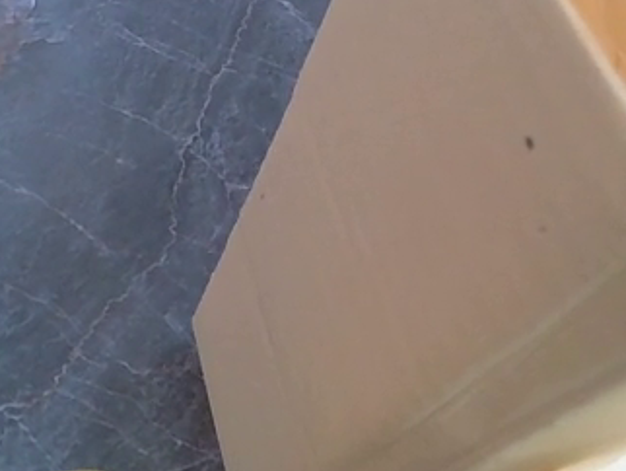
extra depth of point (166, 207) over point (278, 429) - 2 inches
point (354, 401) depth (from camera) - 3 inches
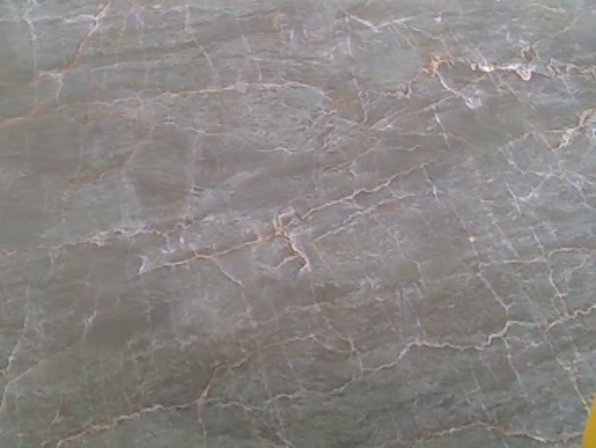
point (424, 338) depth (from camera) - 7 inches
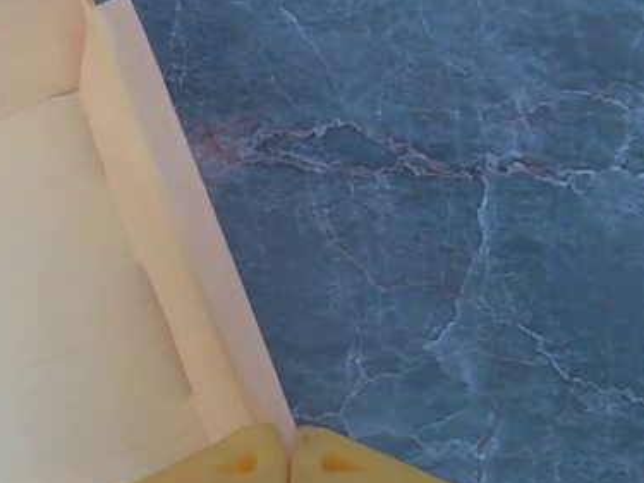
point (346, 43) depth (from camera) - 6 inches
